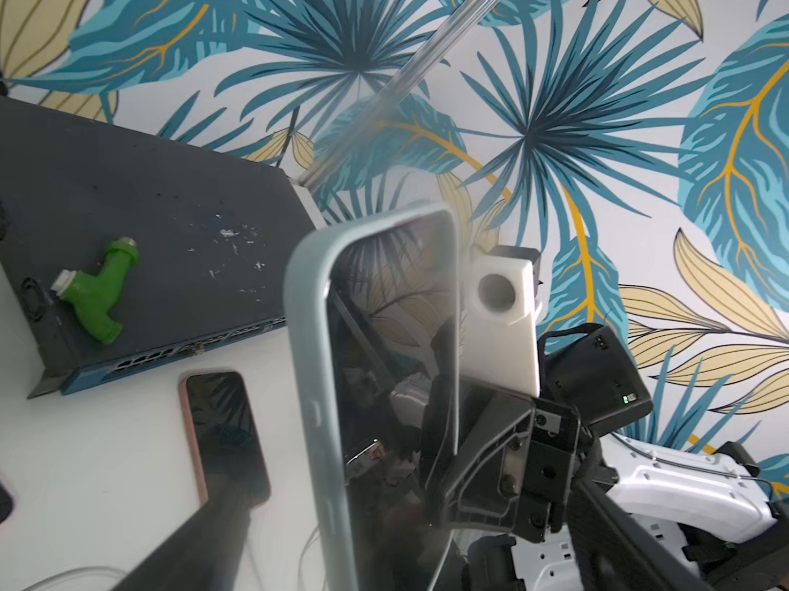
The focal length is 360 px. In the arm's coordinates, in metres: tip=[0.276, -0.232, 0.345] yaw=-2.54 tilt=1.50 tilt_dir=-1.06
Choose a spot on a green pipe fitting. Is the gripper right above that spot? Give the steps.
Green pipe fitting: at (98, 295)
Where the gripper would land: below the picture
Offset right in the picture ≈ -0.113 m
Offset up in the picture ≈ 0.211 m
Picture right, in the arm's axes = (cos(yaw), sin(yaw)) = (cos(-2.54), sin(-2.54)) = (-0.824, -0.566)
Picture up, in the arm's axes = (-sin(yaw), cos(yaw)) = (0.566, -0.824)
Move = offset right × picture right + offset up × picture up = -0.113 × (-0.824, -0.566) + 0.211 × (0.566, -0.824) = (0.213, -0.110) m
Goal = tip + move = (0.276, -0.232) + (0.213, -0.110) = (0.489, -0.342) m
Distance to move = √(0.213² + (-0.110)²) = 0.240 m
Lined up (within 0.02 m)? 0.240 ≥ 0.02, so no
